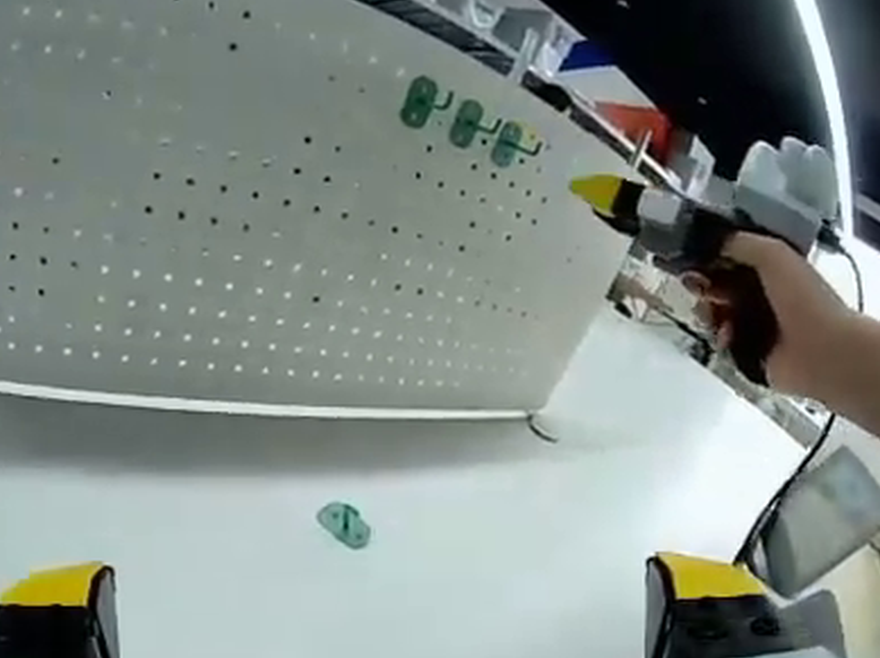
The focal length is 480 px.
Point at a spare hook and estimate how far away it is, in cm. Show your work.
Position in the image: (342, 523)
Edges: (325, 506), (369, 542)
Apparent size = sqrt((369 - 325)**2 + (542 - 506)**2) = 57 px
Physical size ~ 4.5 cm
Distance from the camera = focal length * physical size / apparent size = 480 * 4.5 / 57 = 37.9 cm
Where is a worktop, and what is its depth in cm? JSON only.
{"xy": [213, 641], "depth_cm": 23.8}
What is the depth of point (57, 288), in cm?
30.9
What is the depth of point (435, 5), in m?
2.06
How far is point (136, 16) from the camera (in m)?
0.23
